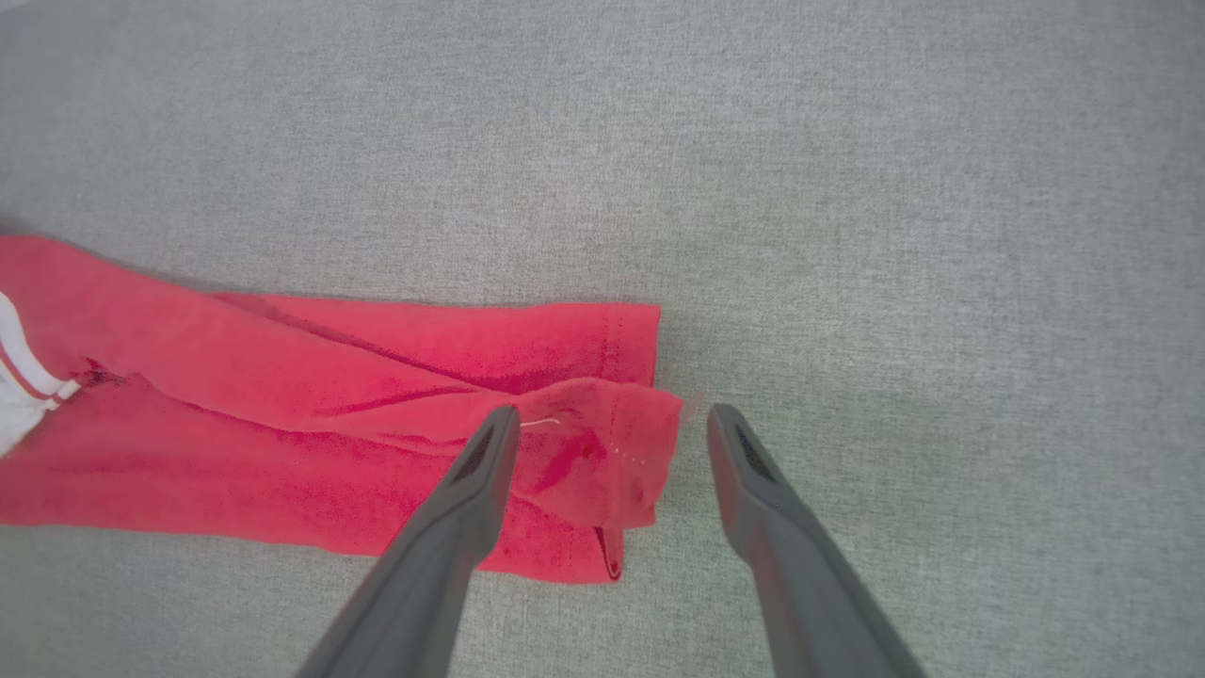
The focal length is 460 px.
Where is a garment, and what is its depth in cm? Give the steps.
Location: (269, 420)
Edge pixels: (317, 545), (342, 301)
Apparent size = √((342 - 317)² + (545 - 301)²) = 245 px
Actual size ≈ 9.7 cm
Distance from the camera = focal length · actual size / apparent size = 460 · 9.7 / 245 = 18.2 cm
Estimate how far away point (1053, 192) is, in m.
0.15
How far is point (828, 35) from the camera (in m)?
0.18
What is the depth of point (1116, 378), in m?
0.14
